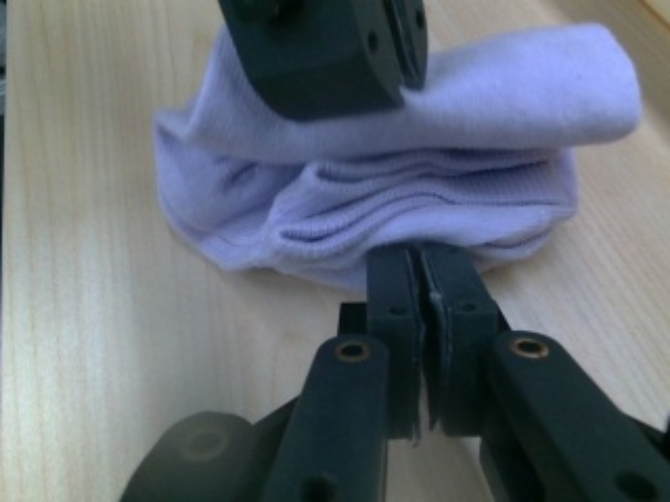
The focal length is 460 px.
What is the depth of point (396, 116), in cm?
7.7
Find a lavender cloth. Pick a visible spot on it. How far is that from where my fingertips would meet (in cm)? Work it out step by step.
Where the fingertips would meet: at (407, 285), depth ≈ 11.2 cm
Lavender cloth: at (289, 193), depth ≈ 8.9 cm
Forward = object depth − fingertip depth = 8.9 − 11.2 = -2.3 cm
Right of the fingertips ≈ -2.5 cm
Down from the fingertips ≈ -2.0 cm
Total distance = √(forward² + right² + down²) = √((-2.3)² + (-2.5)² + (-2.0)²) = 3.9 cm
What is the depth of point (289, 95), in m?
0.07
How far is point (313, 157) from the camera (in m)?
0.09
